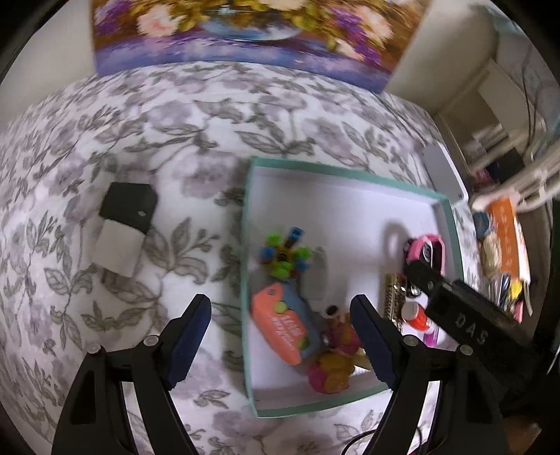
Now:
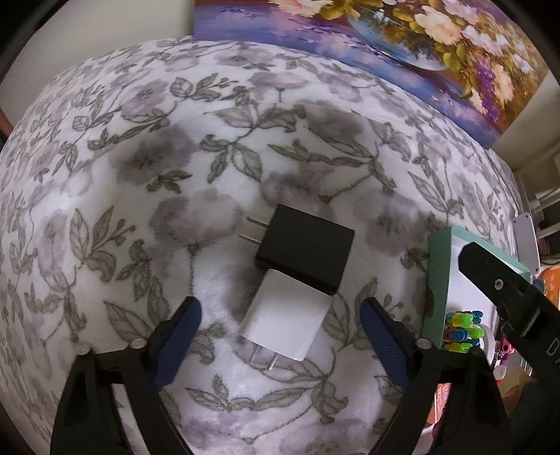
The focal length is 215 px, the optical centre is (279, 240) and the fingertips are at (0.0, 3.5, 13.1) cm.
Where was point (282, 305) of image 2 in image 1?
[110, 239]
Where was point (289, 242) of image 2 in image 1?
[114, 201]
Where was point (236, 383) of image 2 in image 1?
[104, 306]
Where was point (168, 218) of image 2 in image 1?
[72, 209]
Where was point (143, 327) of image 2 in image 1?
[60, 277]
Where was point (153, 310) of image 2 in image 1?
[65, 264]
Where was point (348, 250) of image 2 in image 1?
[154, 199]
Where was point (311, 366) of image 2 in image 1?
[144, 289]
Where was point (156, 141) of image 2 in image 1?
[66, 164]
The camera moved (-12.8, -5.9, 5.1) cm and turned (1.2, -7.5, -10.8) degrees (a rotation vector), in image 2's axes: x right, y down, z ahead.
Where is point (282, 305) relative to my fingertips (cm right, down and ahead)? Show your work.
Same point in image 1: (110, 239)
Lens distortion: too large to triangulate
Depth ≈ 11.2 cm
Right of the camera = (x - centre x) × depth / focal length = (282 - 279) × 11.2 / 215 = 0.2 cm
Down from the camera = (y - centre y) × depth / focal length = (305 - 240) × 11.2 / 215 = 3.4 cm
Offset = (right, down, depth) - fingertips = (0.2, 3.4, 11.2) - (0.0, 3.5, 13.1) = (0.2, -0.1, -1.9) cm
Between the fingers? yes
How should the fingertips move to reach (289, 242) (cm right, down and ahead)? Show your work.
Same point in image 1: (114, 201)
Lens distortion: too large to triangulate
Depth ≈ 12.1 cm
Right of the camera = (x - centre x) × depth / focal length = (289 - 279) × 12.1 / 215 = 0.6 cm
Down from the camera = (y - centre y) × depth / focal length = (242 - 240) × 12.1 / 215 = 0.1 cm
Offset = (right, down, depth) - fingertips = (0.6, 0.1, 12.1) - (0.0, 3.5, 13.1) = (0.6, -3.4, -1.0) cm
Between the fingers? no
